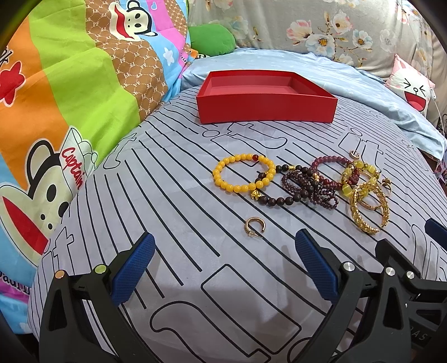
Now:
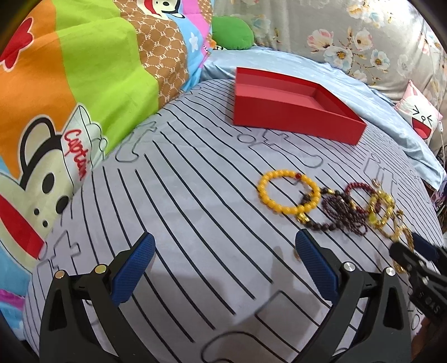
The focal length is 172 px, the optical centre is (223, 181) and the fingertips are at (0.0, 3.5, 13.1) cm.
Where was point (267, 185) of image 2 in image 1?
[222, 169]
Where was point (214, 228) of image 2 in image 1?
[171, 210]
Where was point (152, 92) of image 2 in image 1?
[131, 107]
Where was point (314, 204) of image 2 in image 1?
[267, 180]
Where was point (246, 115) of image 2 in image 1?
[210, 112]
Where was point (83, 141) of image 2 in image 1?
[77, 156]
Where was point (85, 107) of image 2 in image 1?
[76, 128]
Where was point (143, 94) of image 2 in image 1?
[123, 111]
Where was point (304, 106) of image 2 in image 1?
[267, 93]
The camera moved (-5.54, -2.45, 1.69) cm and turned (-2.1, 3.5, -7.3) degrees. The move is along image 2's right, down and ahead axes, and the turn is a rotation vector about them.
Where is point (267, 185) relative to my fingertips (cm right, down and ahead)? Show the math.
In image 1: (222, 169)
Lens distortion: small
With the camera's turn undone = (222, 169) rotated by (2.1, -3.5, 7.3) degrees = (213, 162)
Disparity in x = 213 - 267 = -54 px
Pixels from centre = 213 - 223 = -10 px
Depth = (focal length * move right - pixels from centre * move ahead) / disparity = (172 * (-5.54) - (-10) * 1.69) / (-54) = (-952.88 - (-16.9)) / (-54) = -935.98 / (-54) = 17.3 cm
Right of the camera = (x - centre x) * depth / focal length = (267 - 223) * 17.3 / 172 = 4.4 cm
Down from the camera = (y - centre y) * depth / focal length = (185 - 181) * 17.3 / 172 = 0.4 cm
Offset = (right, down, depth) - fingertips = (4.4, 0.4, 17.3) - (0.0, 3.5, 13.1) = (4.4, -3.1, 4.2) cm
Between the fingers? no
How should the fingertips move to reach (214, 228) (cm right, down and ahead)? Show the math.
In image 1: (171, 210)
Lens distortion: small
With the camera's turn undone = (171, 210) rotated by (2.1, -3.5, 7.3) degrees = (157, 197)
Disparity in x = 157 - 214 = -57 px
Pixels from centre = 157 - 223 = -66 px
Depth = (focal length * move right - pixels from centre * move ahead) / disparity = (172 * (-5.54) - (-66) * 1.69) / (-57) = (-952.88 - (-111.54)) / (-57) = -841.34 / (-57) = 14.8 cm
Right of the camera = (x - centre x) * depth / focal length = (214 - 223) * 14.8 / 172 = -0.8 cm
Down from the camera = (y - centre y) * depth / focal length = (228 - 181) * 14.8 / 172 = 4.0 cm
Offset = (right, down, depth) - fingertips = (-0.8, 4.0, 14.8) - (0.0, 3.5, 13.1) = (-0.8, 0.5, 1.7) cm
Between the fingers? no
